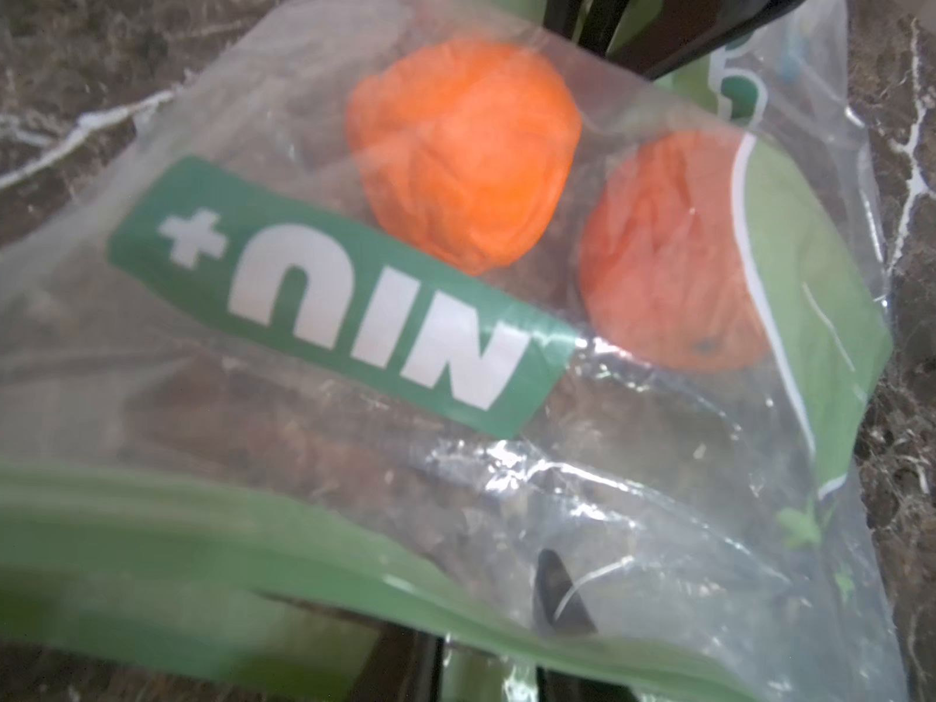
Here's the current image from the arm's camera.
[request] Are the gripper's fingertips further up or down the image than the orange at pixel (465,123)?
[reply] Down
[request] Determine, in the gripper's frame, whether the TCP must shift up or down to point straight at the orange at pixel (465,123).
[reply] Up
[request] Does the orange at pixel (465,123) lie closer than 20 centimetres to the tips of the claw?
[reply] Yes
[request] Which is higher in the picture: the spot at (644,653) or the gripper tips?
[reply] The gripper tips
